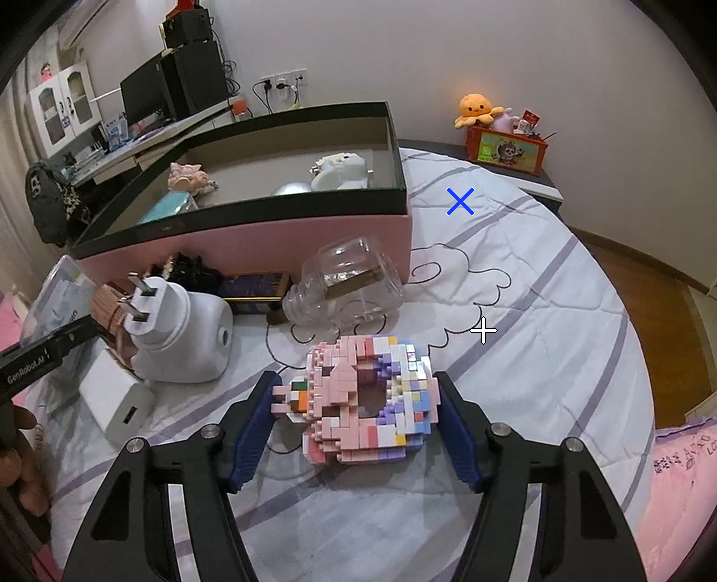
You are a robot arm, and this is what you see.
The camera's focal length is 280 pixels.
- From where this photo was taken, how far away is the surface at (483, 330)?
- 13.0 centimetres.
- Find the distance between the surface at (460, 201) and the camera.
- 20.1 centimetres.
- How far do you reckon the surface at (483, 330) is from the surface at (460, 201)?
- 12.2 centimetres.
